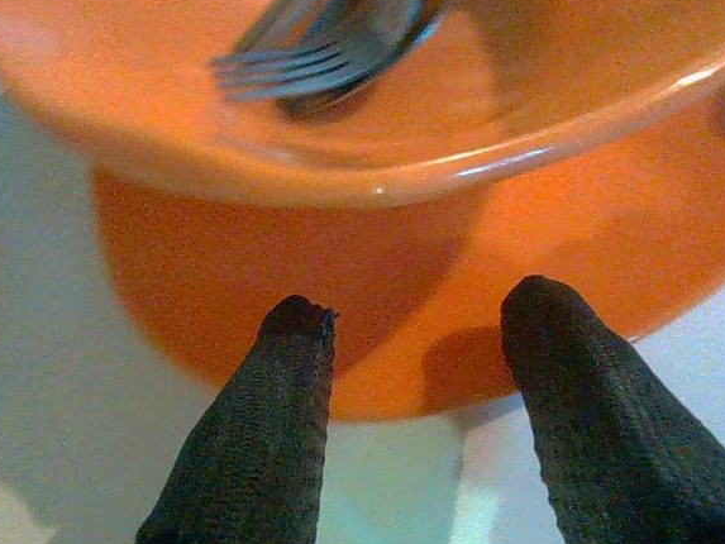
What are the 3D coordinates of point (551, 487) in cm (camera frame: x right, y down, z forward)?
(2.8, 3.2, 7.4)

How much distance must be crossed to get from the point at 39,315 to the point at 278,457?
4.22 inches

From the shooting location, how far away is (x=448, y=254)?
11.8cm

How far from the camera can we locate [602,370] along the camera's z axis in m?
0.068

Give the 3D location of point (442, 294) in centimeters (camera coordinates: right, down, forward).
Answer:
(1.8, 0.5, 11.4)

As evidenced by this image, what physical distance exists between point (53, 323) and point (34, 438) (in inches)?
1.15

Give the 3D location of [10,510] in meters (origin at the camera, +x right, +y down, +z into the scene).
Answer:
(-0.082, 0.056, 0.119)

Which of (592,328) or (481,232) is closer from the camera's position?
(592,328)

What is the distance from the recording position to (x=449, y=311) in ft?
0.369

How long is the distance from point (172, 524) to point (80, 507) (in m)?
0.078

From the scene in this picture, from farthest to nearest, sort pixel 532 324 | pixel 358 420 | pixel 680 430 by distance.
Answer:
pixel 358 420
pixel 532 324
pixel 680 430

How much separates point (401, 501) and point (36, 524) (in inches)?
3.33

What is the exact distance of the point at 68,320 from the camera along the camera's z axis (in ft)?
0.441

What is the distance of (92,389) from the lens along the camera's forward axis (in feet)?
0.411

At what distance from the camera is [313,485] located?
0.230 ft

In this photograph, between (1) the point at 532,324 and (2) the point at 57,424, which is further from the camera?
(2) the point at 57,424

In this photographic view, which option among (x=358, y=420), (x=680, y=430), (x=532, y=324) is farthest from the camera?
(x=358, y=420)

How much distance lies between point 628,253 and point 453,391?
0.159 ft

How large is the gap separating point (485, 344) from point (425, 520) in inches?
1.50

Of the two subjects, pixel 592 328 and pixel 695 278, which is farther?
pixel 695 278

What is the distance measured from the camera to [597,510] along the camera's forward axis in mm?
63

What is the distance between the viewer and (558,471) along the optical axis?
0.072 meters

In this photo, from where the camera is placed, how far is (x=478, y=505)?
0.102 m
